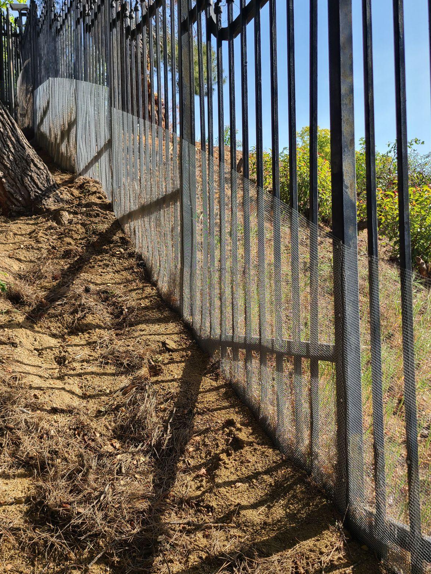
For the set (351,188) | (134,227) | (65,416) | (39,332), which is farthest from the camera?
(134,227)

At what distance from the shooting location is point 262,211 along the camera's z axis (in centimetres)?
264

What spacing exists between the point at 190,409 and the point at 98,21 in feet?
13.4

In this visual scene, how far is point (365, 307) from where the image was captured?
2132 mm

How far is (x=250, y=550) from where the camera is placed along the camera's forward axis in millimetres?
2209

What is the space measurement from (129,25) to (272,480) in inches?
148

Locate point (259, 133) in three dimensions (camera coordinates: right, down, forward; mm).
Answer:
(212, -736, 2580)

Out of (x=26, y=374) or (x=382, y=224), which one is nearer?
(x=26, y=374)

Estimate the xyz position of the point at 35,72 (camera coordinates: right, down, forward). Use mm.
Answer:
(-2746, -3280, 8268)

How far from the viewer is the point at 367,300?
2105mm

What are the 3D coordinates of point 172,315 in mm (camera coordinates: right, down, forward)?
(-307, 208, 3823)

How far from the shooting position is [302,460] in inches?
98.8

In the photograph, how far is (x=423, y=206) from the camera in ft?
16.7

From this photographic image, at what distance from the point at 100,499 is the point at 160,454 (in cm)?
40

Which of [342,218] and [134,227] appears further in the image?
[134,227]

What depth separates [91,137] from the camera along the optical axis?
573 centimetres

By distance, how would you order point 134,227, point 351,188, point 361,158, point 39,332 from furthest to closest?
point 361,158
point 134,227
point 39,332
point 351,188

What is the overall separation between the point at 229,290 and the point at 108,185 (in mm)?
2689

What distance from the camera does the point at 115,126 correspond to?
195 inches

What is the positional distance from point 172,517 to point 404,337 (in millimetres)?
1332

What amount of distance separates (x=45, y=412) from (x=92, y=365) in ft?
1.66

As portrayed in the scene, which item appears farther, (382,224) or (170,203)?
(382,224)

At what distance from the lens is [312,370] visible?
2.39m
